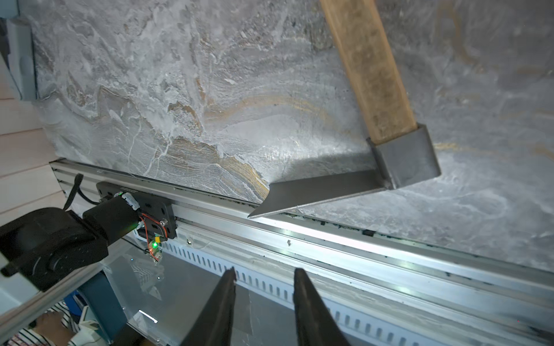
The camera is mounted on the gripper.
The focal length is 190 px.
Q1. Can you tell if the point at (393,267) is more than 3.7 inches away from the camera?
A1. yep

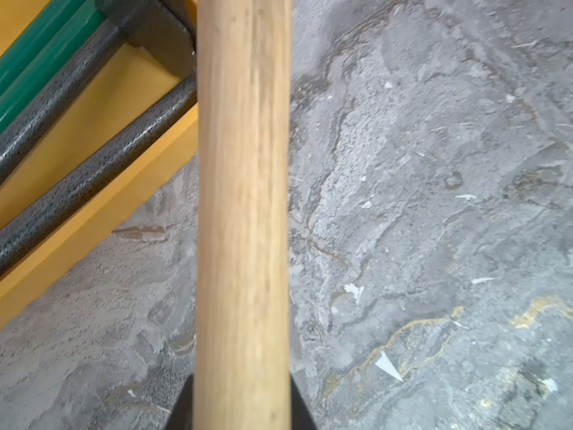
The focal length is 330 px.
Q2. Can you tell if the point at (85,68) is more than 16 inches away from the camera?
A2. nope

